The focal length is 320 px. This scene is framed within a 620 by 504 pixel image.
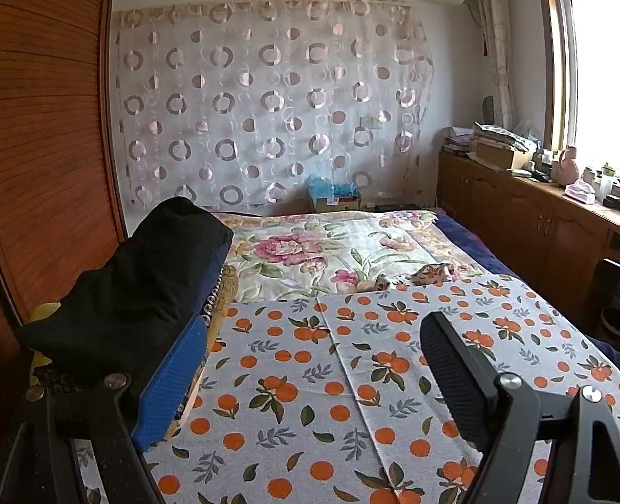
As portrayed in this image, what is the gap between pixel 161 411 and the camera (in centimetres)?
7.4

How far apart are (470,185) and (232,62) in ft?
5.697

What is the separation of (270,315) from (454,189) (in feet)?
6.631

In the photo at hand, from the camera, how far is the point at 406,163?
215.5cm

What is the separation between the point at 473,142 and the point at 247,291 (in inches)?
69.18

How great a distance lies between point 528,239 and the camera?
142.8 cm

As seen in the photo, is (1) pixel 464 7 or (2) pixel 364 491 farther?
(1) pixel 464 7

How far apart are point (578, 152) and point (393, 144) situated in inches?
50.55

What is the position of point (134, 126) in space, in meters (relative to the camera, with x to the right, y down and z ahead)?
(-1.155, -0.806, 1.719)

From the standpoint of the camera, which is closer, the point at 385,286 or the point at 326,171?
the point at 385,286

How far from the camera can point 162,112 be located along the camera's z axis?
1.723 meters

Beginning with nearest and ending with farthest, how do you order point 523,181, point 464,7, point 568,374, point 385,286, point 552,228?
point 568,374, point 385,286, point 552,228, point 523,181, point 464,7

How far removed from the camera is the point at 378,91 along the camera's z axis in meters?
1.907

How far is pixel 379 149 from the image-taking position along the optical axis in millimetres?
2087

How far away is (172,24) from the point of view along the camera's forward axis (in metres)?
1.468

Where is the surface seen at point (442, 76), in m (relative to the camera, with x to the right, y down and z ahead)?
(0.970, -1.266, 1.900)

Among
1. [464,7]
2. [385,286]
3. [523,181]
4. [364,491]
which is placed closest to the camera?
[364,491]

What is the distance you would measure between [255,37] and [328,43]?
47.2 centimetres

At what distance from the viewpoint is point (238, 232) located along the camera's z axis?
1.342 m

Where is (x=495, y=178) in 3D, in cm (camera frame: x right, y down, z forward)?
(112.1, -43.1, 163.8)

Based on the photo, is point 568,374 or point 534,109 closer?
point 568,374

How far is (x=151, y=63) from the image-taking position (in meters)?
1.560

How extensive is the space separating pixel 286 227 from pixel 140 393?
1.352m
